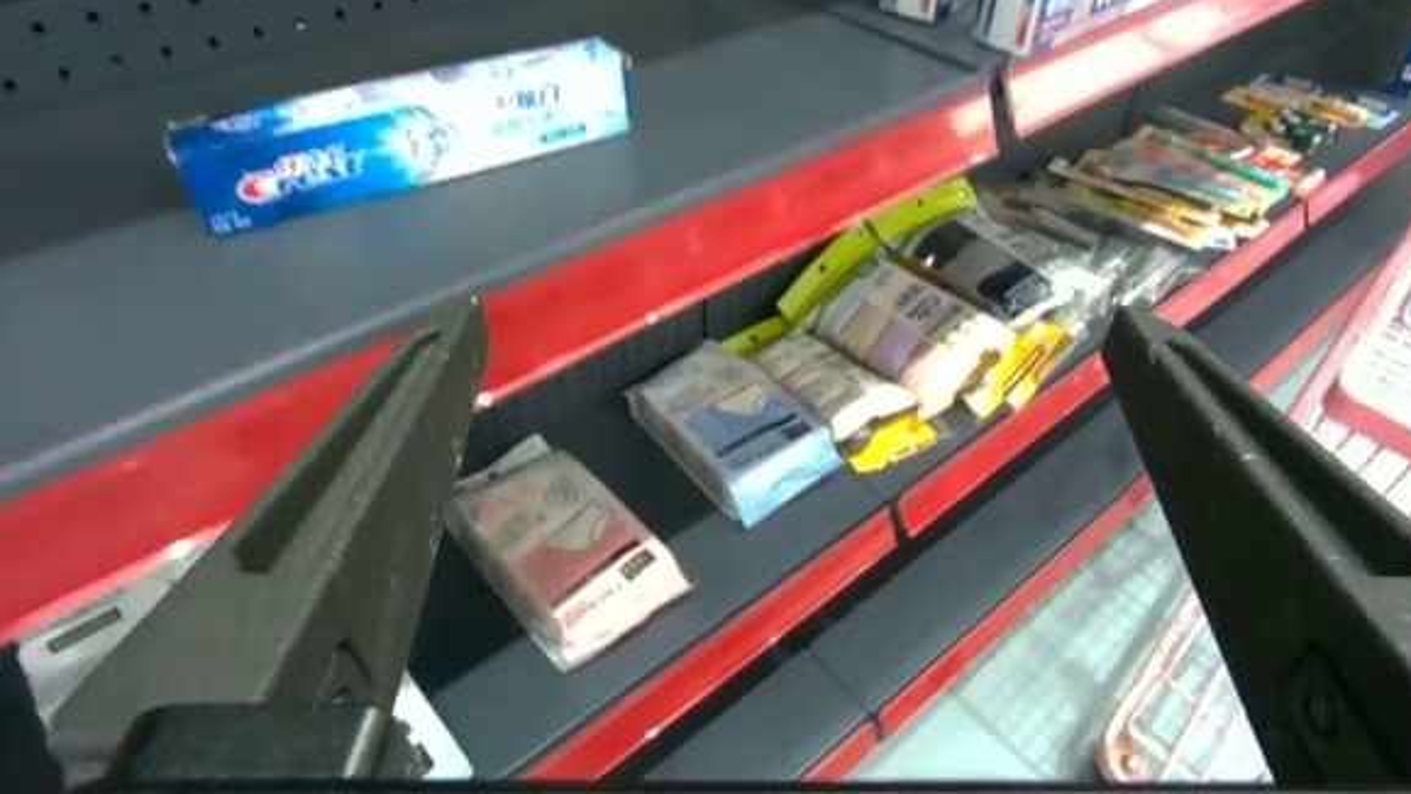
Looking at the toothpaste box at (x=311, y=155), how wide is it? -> 5.0 cm.
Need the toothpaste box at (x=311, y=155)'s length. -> 20.5 cm.
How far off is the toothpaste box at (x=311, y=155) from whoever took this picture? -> 36.4 cm.
